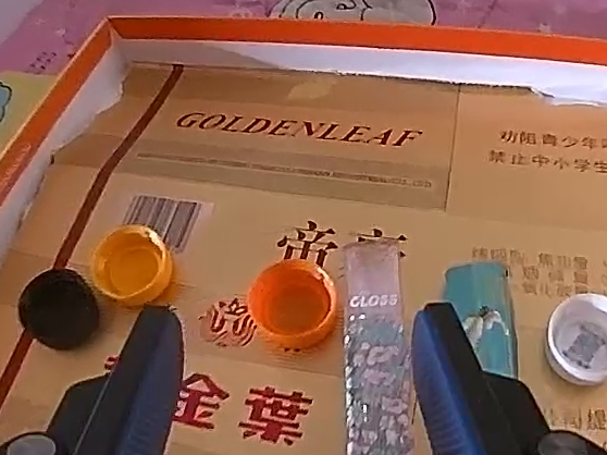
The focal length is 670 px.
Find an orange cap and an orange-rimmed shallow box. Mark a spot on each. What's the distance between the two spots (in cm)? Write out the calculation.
Orange cap: pixel (296, 304), depth: about 23.3 cm
Orange-rimmed shallow box: pixel (564, 205), depth: about 25.5 cm
Difference across the image: about 11.2 cm
Depth difference = 25.5 - 23.3 = 2.2 cm
Total distance = sqrt(difference across the image^2 + depth difference^2) = sqrt(11.2^2 + 2.2^2) = 11.4 cm
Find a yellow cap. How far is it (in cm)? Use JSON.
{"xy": [133, 266], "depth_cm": 25.0}
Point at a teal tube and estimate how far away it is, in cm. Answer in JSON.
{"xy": [479, 287], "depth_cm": 21.8}
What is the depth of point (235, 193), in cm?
27.5
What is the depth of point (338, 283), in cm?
24.0
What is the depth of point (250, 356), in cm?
22.5
